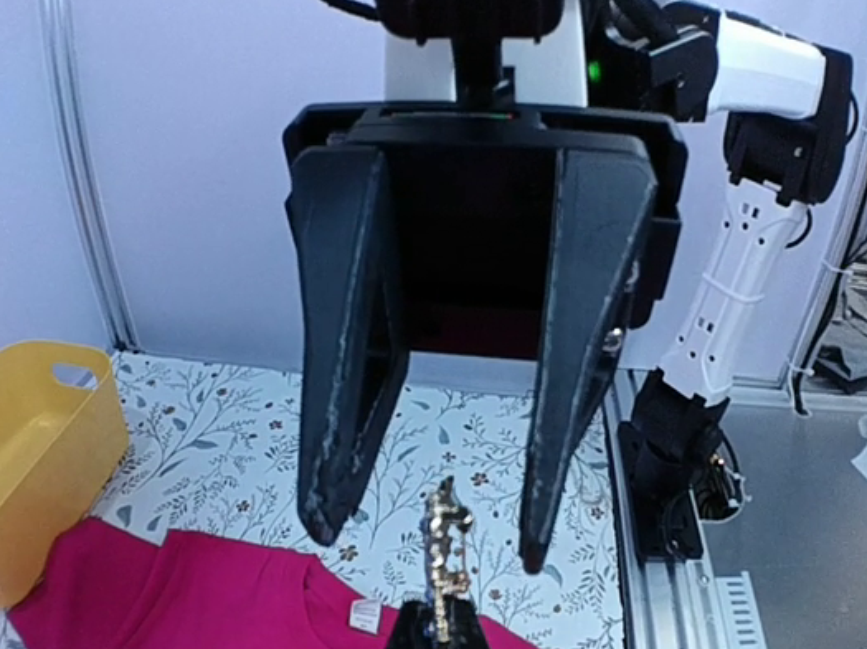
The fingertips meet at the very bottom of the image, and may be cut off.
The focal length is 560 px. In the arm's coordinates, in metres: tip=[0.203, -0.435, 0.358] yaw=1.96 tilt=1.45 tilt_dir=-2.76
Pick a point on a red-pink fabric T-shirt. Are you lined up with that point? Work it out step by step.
Red-pink fabric T-shirt: pixel (198, 636)
Where the gripper would land if lowered straight down: (436, 621)
Offset right in the image ≈ -0.191 m
Offset up in the image ≈ 0.154 m (as if seen from straight overhead; perspective puts the point's pixel below the landing spot)
Image right, in the arm's axes = (cos(yaw), sin(yaw)) = (cos(1.96), sin(1.96)) = (-0.379, 0.925)
Image up, in the arm's axes = (-sin(yaw), cos(yaw)) = (-0.925, -0.379)
Move = offset right × image right + offset up × image up = -0.191 × (-0.379, 0.925) + 0.154 × (-0.925, -0.379) = (-0.070, -0.235) m
Target = tip + move = (0.203, -0.435) + (-0.070, -0.235) = (0.133, -0.670) m
Length of the move = √((-0.070)² + (-0.235)²) = 0.245 m
Lined up (within 0.02 m)? 0.245 ≥ 0.02, so no
